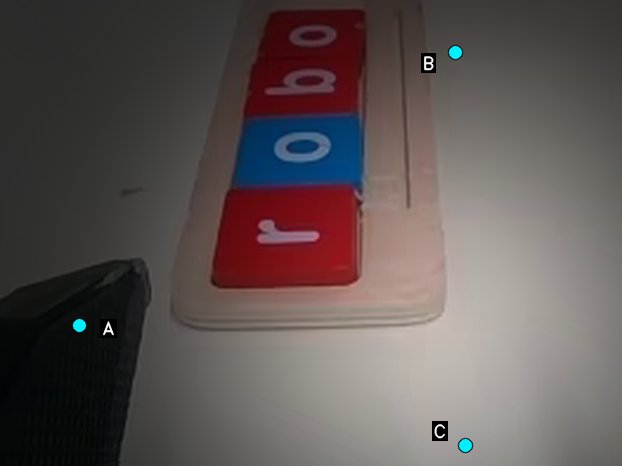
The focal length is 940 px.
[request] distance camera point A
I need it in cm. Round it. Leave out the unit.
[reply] 9
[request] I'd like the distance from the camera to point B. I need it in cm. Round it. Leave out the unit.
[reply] 30
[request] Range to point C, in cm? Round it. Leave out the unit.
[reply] 18
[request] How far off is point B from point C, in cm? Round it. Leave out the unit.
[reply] 16
